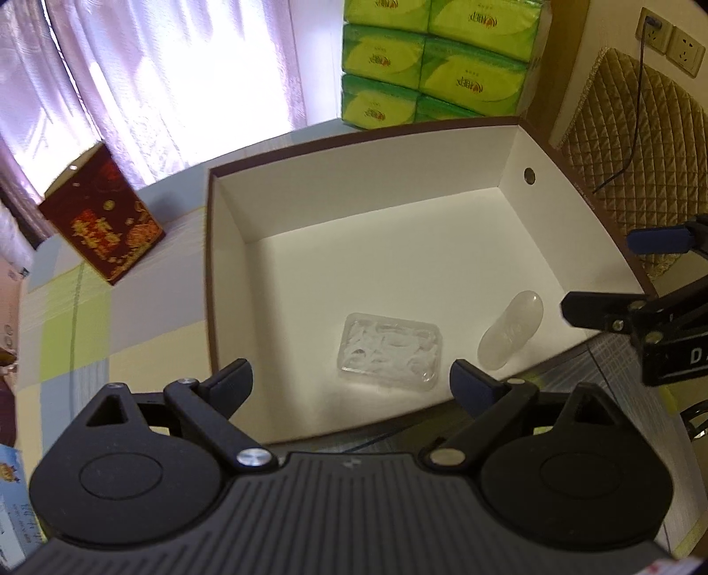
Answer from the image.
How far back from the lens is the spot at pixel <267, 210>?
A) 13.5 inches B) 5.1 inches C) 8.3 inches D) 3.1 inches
A

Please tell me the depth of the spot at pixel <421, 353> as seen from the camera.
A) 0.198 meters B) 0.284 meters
B

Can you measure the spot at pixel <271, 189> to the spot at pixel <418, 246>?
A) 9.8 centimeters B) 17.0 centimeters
B

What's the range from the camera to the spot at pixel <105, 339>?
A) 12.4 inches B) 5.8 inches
A

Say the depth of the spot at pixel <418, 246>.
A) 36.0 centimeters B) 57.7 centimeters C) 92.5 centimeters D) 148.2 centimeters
A

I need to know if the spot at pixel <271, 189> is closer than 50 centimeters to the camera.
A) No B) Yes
B

